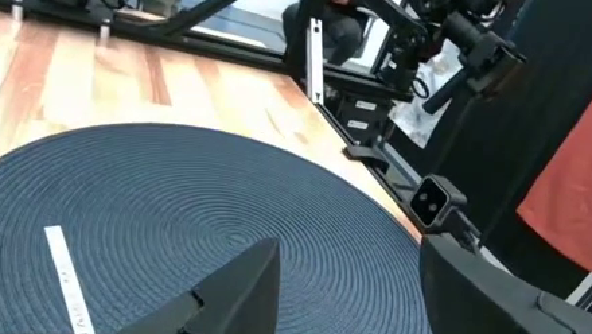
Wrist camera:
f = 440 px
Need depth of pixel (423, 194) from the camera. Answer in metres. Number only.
0.5
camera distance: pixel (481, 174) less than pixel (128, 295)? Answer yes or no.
No.
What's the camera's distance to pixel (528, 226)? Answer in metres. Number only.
1.9
